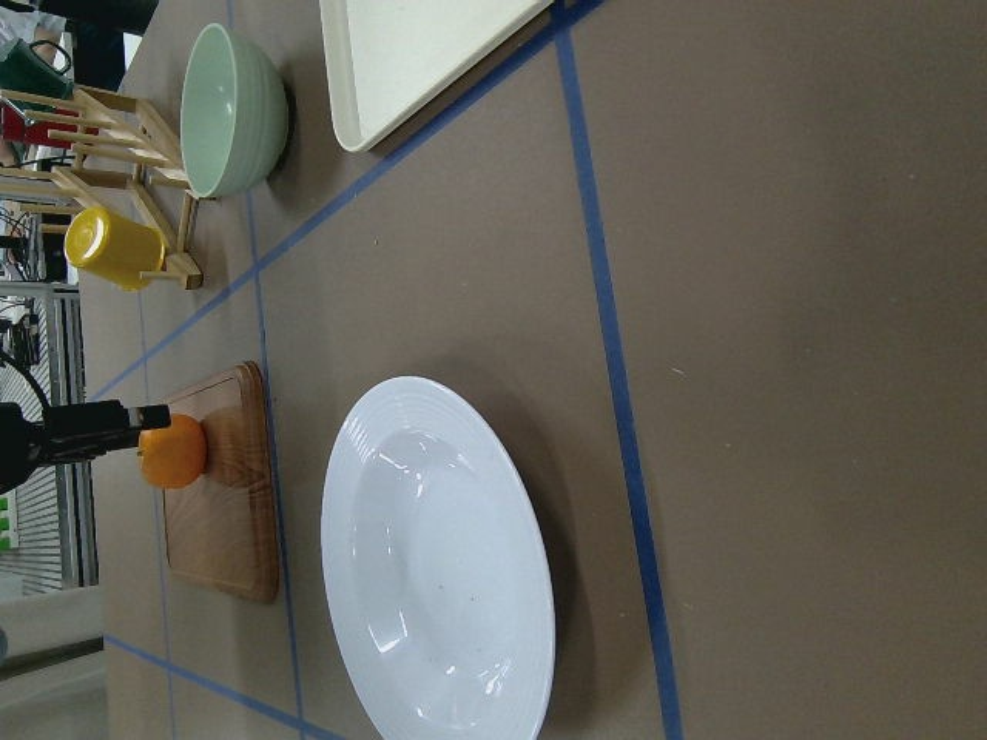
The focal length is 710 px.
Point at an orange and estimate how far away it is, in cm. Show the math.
Position in the image: (173, 450)
Edge pixels: (171, 415), (171, 487)
Span in the image = 487 - 415 = 72 px
Real span ≈ 7.2 cm
Distance = focal length × real span / span in the image = 710 × 7.2 / 72 = 71.0 cm
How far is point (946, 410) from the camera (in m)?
0.22
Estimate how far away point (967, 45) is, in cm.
21.5
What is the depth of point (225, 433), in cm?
68.0
